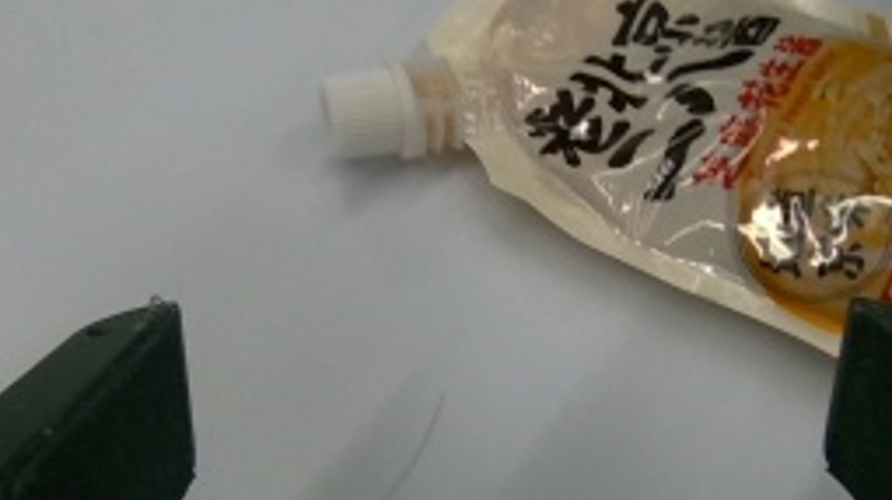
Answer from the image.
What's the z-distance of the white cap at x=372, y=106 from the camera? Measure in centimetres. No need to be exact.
16
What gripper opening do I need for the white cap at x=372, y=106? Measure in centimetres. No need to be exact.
2
